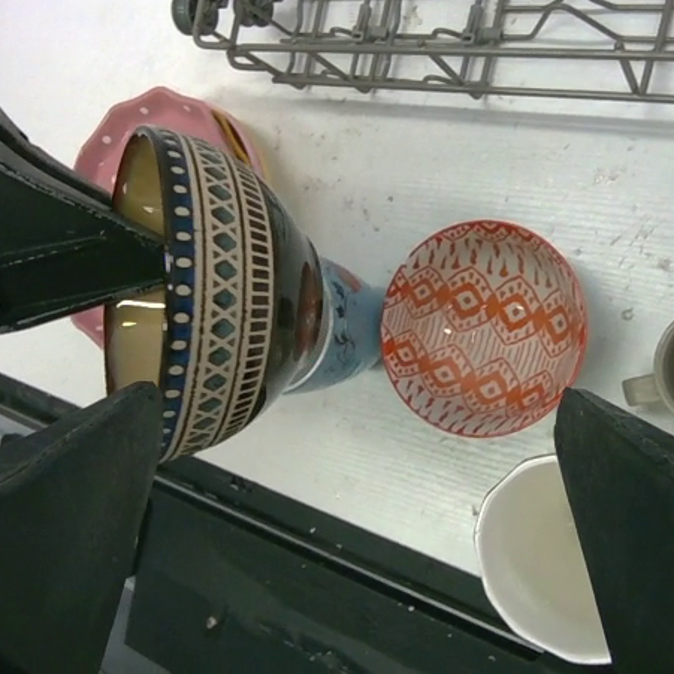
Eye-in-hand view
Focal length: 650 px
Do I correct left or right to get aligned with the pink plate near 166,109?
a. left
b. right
a. left
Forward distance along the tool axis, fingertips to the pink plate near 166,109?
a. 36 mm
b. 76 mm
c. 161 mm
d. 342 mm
d. 342 mm
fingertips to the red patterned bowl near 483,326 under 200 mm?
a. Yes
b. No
b. No
